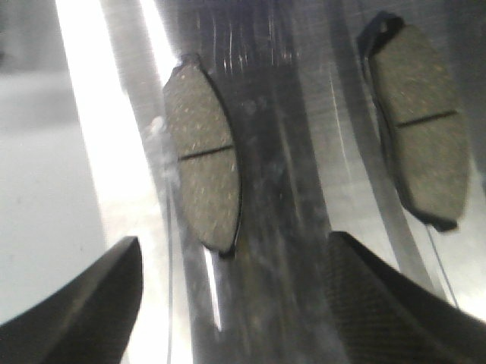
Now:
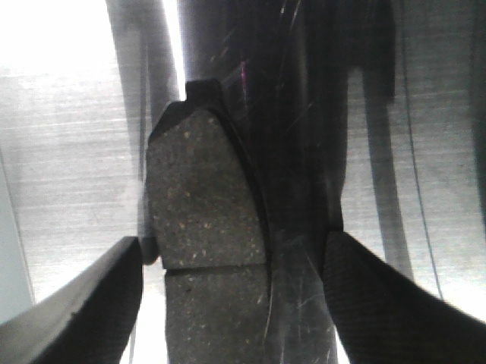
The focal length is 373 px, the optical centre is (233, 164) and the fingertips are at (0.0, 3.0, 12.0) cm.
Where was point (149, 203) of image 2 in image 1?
[166, 119]
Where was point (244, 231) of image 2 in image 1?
[219, 127]
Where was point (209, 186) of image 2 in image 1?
[197, 104]
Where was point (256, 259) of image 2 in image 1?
[227, 142]
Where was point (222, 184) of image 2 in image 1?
[204, 102]
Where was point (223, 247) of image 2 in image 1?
[209, 138]
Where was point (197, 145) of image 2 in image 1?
[188, 82]
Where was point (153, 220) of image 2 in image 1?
[169, 128]
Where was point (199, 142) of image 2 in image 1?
[190, 79]
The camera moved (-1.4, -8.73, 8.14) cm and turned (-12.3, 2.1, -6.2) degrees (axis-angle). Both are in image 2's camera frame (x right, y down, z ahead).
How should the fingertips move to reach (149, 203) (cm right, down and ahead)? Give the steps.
Match in image 1: (166, 119)
Lens distortion: small
Without the rotation = (166, 119) rotated by (12.3, -2.1, 6.2) degrees = (158, 25)
Disparity in y = 25 - 203 = -178 px
Pixels from centre = 25 - 164 = -139 px
Depth = (focal length * move down - pixels from centre * move ahead) / disparity = (373 * (-8.73) - (-139) * 8.14) / (-178) = (-3256.29 - (-1131.46)) / (-178) = -2124.83 / (-178) = 11.9 cm
Right of the camera = (x - centre x) * depth / focal length = (149 - 233) * 11.9 / 373 = -2.7 cm
Down from the camera = (y - centre y) * depth / focal length = (203 - 164) * 11.9 / 373 = 1.2 cm
Offset = (right, down, depth) - fingertips = (-2.7, 1.2, 11.9) - (0.0, 3.0, 12.0) = (-2.7, -1.8, -0.1) cm
Between the fingers? maybe
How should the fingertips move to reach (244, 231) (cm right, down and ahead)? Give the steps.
Match in image 1: (219, 127)
Lens distortion: small
Without the rotation = (219, 127) rotated by (12.3, -2.1, 6.2) degrees = (213, 41)
Disparity in y = 41 - 231 = -190 px
Pixels from centre = 41 - 164 = -123 px
Depth = (focal length * move down - pixels from centre * move ahead) / disparity = (373 * (-8.73) - (-123) * 8.14) / (-190) = (-3256.29 - (-1001.22)) / (-190) = -2255.07 / (-190) = 11.9 cm
Right of the camera = (x - centre x) * depth / focal length = (244 - 233) * 11.9 / 373 = 0.4 cm
Down from the camera = (y - centre y) * depth / focal length = (231 - 164) * 11.9 / 373 = 2.1 cm
Offset = (right, down, depth) - fingertips = (0.4, 2.1, 11.9) - (0.0, 3.0, 12.0) = (0.4, -0.9, -0.1) cm
Between the fingers? yes
